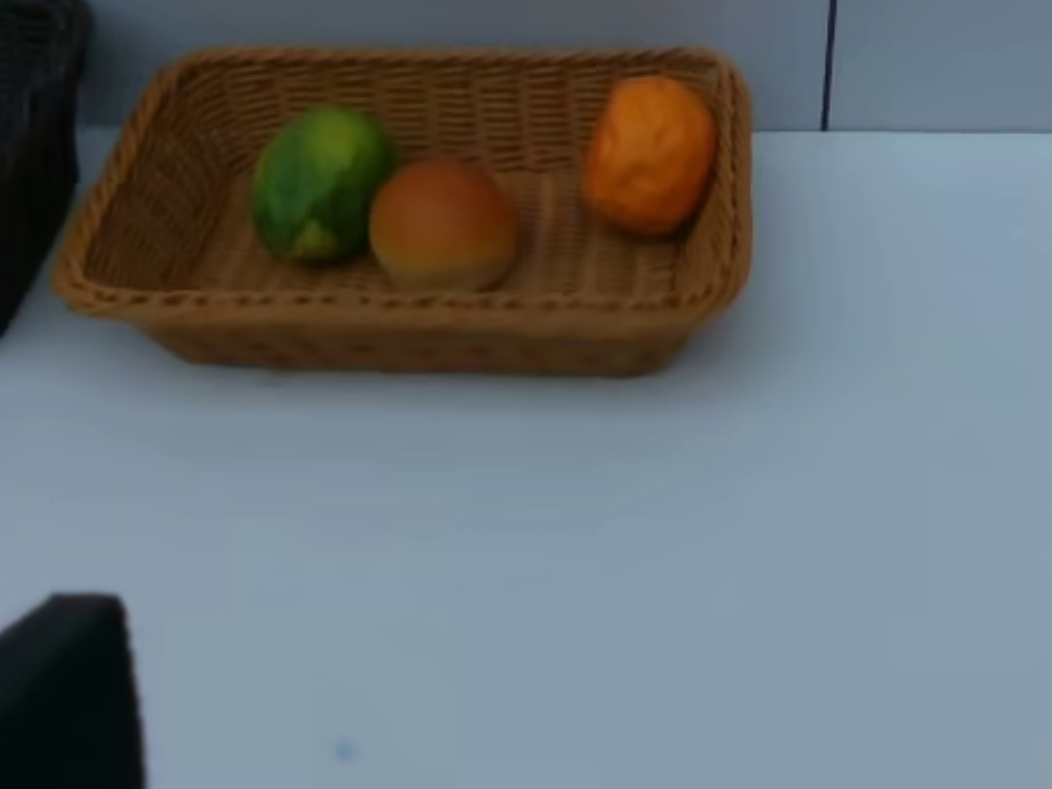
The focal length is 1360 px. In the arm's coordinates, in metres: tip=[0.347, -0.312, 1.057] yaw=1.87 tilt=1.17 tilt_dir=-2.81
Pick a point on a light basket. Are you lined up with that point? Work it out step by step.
Light basket: pixel (420, 325)
Where the gripper would land if it went straight down: below the picture
Error right in the picture ≈ -0.096 m
Error up in the picture ≈ 0.319 m
Picture right, in the arm's axes = (cos(yaw), sin(yaw)) = (cos(1.87), sin(1.87)) = (-0.295, 0.956)
Picture up, in the arm's axes = (-sin(yaw), cos(yaw)) = (-0.956, -0.295)
Move = error right × picture right + error up × picture up = -0.096 × (-0.295, 0.956) + 0.319 × (-0.956, -0.295) = (-0.277, -0.186) m
New position = tip + move = (0.347, -0.312) + (-0.277, -0.186) = (0.070, -0.498) m
Distance to move = √((-0.277)² + (-0.186)²) = 0.334 m
Lined up (within 0.02 m)? 0.334 ≥ 0.02, so no
